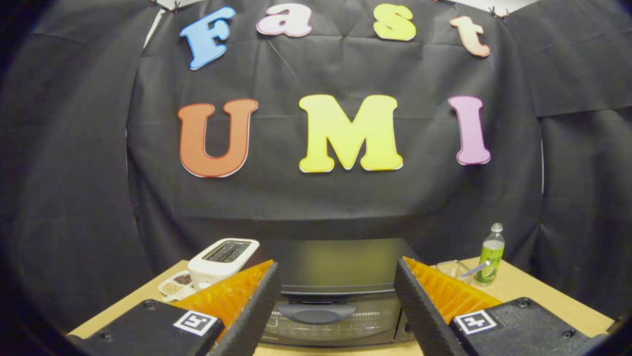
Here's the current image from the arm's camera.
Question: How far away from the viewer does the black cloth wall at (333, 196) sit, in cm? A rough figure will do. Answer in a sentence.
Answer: The camera sees the black cloth wall at (333, 196) at a depth of 80 centimeters.

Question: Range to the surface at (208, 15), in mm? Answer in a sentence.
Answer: Looking through the camera, the surface at (208, 15) is about 943 millimeters away.

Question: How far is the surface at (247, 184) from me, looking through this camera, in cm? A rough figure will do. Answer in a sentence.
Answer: The camera sees the surface at (247, 184) at a depth of 81 centimeters.

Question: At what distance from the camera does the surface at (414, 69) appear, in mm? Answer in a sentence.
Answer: From where the picture was taken, the surface at (414, 69) is about 900 millimeters away.

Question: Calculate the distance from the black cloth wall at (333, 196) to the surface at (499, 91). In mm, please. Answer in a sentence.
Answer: Measured point to point, the black cloth wall at (333, 196) and the surface at (499, 91) are 978 millimeters apart.

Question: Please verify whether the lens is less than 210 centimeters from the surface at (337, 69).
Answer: yep

